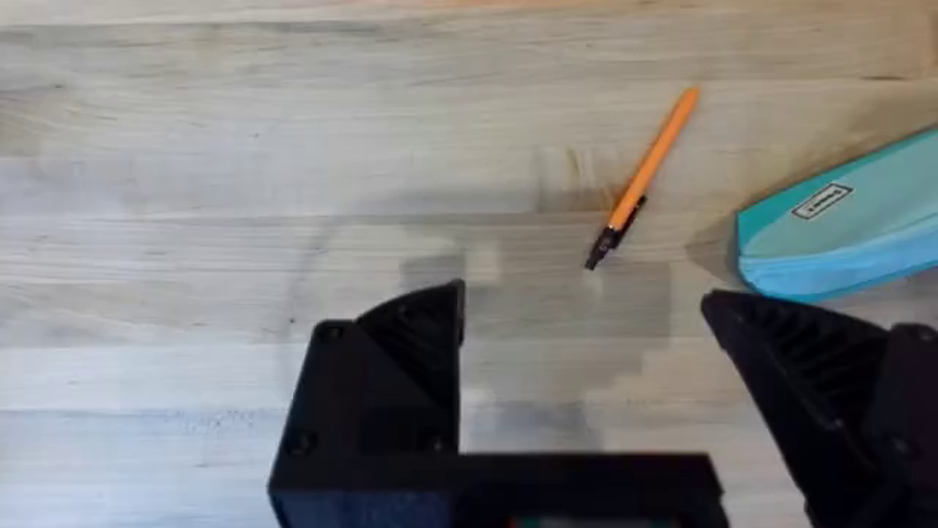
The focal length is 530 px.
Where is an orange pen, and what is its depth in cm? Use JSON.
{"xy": [644, 173], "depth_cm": 37.3}
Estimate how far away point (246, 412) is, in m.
0.384
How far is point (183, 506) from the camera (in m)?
0.384
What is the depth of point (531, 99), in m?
0.383
